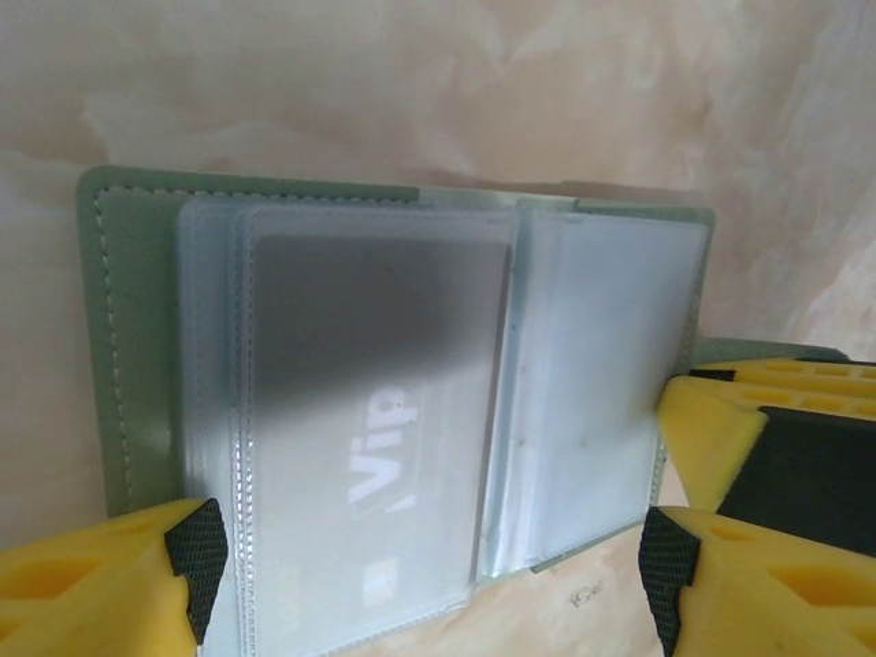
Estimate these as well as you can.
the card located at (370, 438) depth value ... 0.11 m.
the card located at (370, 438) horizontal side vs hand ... Left.
